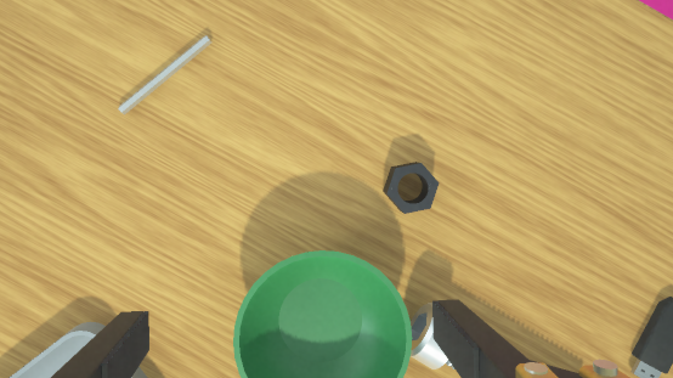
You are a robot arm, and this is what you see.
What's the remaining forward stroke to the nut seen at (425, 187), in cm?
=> Estimated 12.0cm.
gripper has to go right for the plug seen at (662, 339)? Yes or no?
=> yes
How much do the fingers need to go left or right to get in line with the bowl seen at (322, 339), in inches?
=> Best guess: 0.7in right.
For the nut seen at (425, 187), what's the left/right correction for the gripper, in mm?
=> Should be 76mm right.
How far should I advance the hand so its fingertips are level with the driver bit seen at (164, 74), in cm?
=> The driver bit seen at (164, 74) is 12.6cm ahead.
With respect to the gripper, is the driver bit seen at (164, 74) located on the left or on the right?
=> Going by the photo, left.
